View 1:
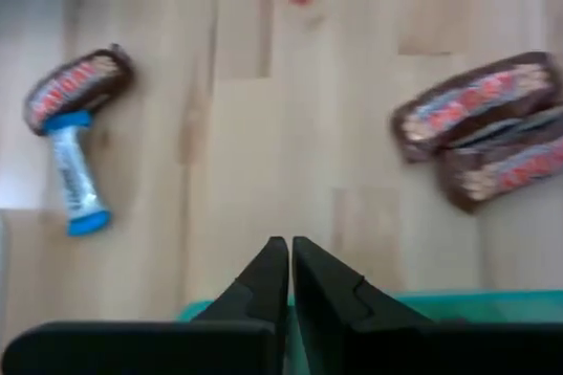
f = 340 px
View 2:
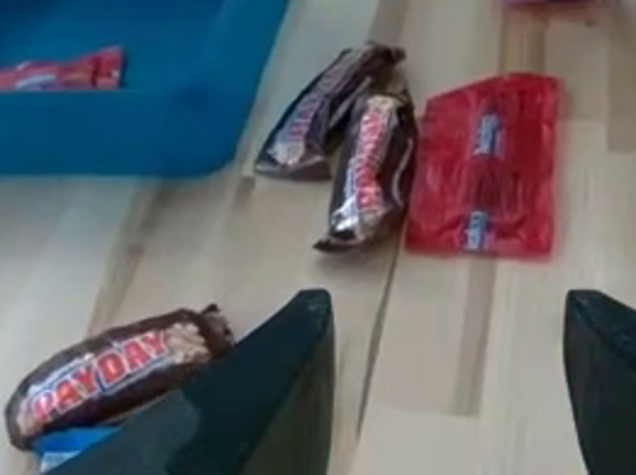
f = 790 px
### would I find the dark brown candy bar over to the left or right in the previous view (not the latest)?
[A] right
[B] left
A

